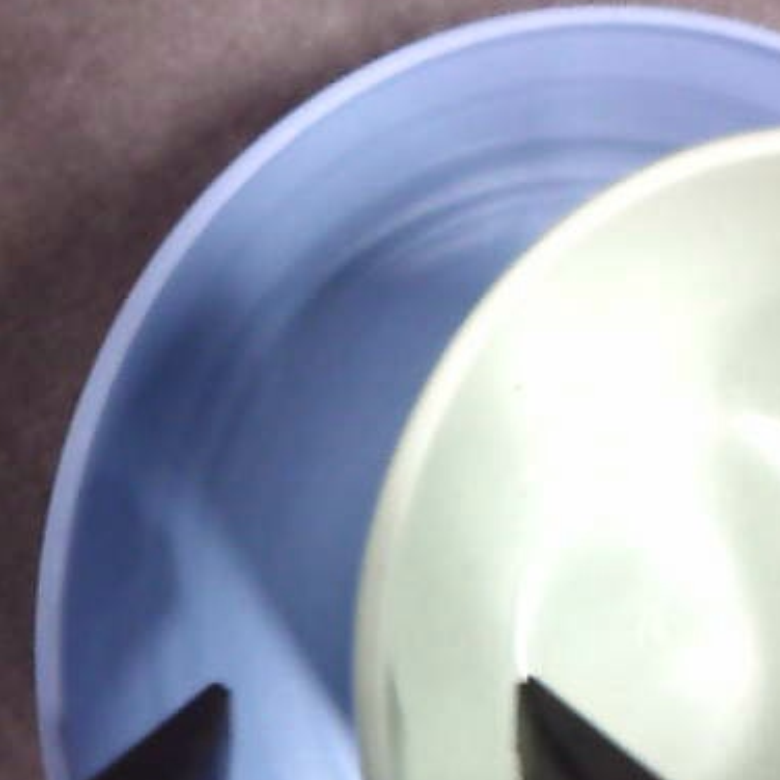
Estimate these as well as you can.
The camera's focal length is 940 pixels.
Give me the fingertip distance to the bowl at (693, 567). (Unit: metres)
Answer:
0.073 m
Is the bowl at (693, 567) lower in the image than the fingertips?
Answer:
no
